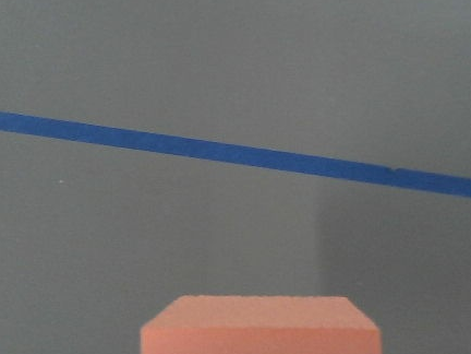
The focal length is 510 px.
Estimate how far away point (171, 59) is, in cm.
28.5
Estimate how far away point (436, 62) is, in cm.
28.4
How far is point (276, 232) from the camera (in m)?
0.27
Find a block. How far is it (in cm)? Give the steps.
Location: (212, 350)
Endpoints: (141, 350), (381, 350)
Size in the image = 381 − 141 = 240 px
Physical size ≈ 6.0 cm
Distance from the camera = focal length × physical size ÷ size in the image = 510 × 6.0 ÷ 240 = 12.8 cm
